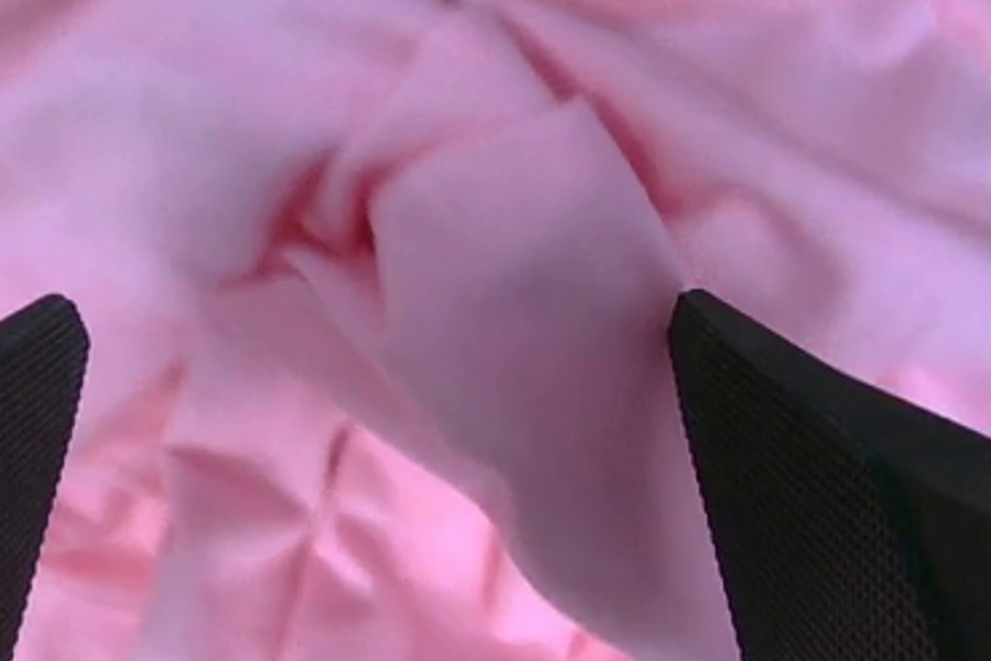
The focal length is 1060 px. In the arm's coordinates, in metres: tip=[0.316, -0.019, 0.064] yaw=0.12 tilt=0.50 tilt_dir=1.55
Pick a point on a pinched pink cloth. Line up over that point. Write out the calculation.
Pinched pink cloth: at (370, 172)
Spot straight below the gripper: (366, 239)
Offset right in the image ≈ 0.000 m
Offset up in the image ≈ 0.012 m
Image right, in the arm's axes = (cos(yaw), sin(yaw)) = (cos(0.12), sin(0.12)) = (0.993, 0.120)
Image up, in the arm's axes = (-sin(yaw), cos(yaw)) = (-0.120, 0.993)
Move = offset right × image right + offset up × image up = 0.000 × (0.993, 0.120) + 0.012 × (-0.120, 0.993) = (-0.001, 0.012) m
New position = tip + move = (0.316, -0.019) + (-0.001, 0.012) = (0.315, -0.007) m
Distance to move = √((-0.001)² + 0.012²) = 0.012 m
Lined up to begin with (within 0.02 m)? 0.012 < 0.02, so yes
